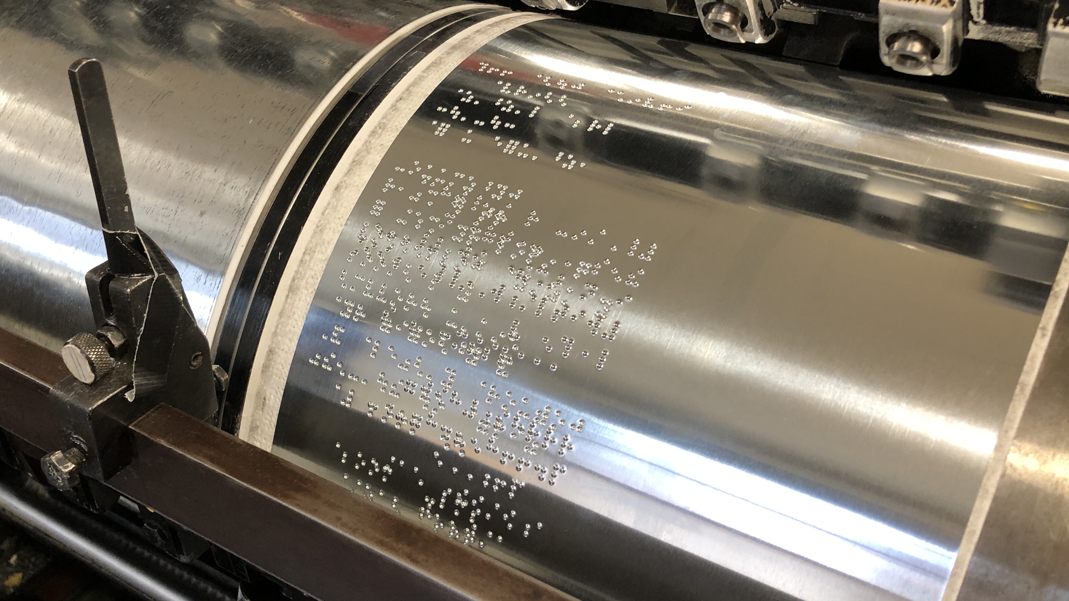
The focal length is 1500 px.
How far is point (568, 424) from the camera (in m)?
0.465
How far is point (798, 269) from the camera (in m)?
0.451
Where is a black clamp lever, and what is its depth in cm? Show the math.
Pixel: (126, 321)
Endpoints: (95, 63), (122, 467)
Apparent span = sqrt((122 - 95)^2 + (467 - 63)^2) = 405 px
Real span ≈ 13.0 cm
Distance from the camera = focal length * real span / apparent span = 1500 * 13.0 / 405 = 48.1 cm
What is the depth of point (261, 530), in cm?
47.4
